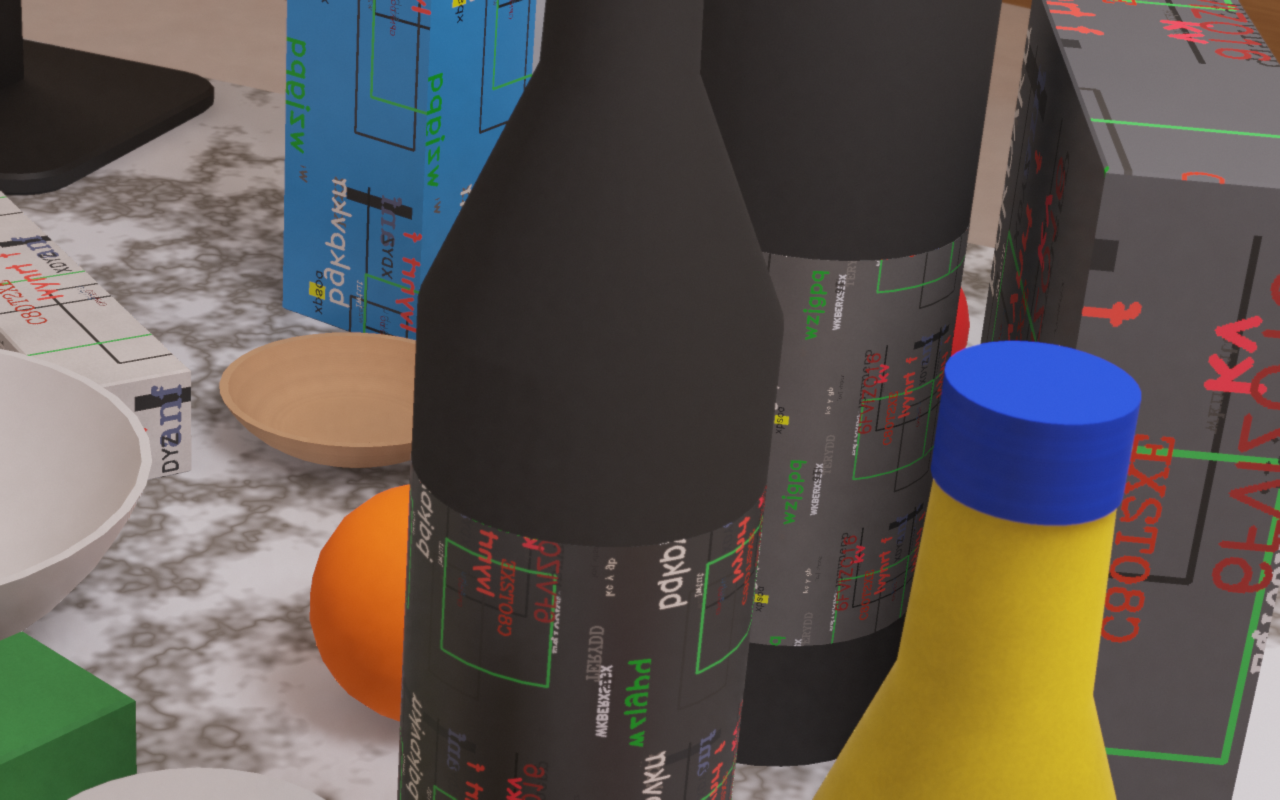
Is the distance from the camera to pixel (x=909, y=561) greater than the distance to the bowl seen at (x=328, y=397)? Answer: no
Is the distance from the camera to pixel (x=139, y=17) greater than the distance to pixel (x=1256, y=419)? Answer: yes
Is the distance from the camera to pixel (x=278, y=185) greater than the distance to pixel (x=796, y=589)? Answer: yes
Could you estimate how far pixel (x=1224, y=553) is from the camera? Answer: Roughly 58.7 centimeters.
Depth reading at pixel (x=53, y=716)? Answer: 59.2 centimeters from the camera.
